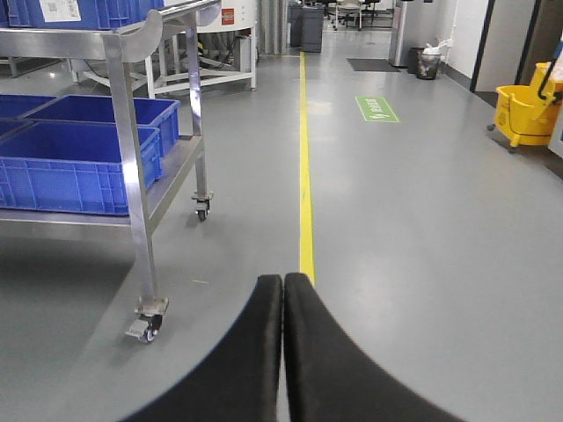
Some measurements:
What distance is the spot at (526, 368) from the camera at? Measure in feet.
4
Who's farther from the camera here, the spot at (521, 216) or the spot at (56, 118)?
spot at (521, 216)
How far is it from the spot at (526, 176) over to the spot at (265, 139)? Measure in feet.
5
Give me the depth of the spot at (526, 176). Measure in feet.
8
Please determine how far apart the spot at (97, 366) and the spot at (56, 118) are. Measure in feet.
3
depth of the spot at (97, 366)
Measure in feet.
4
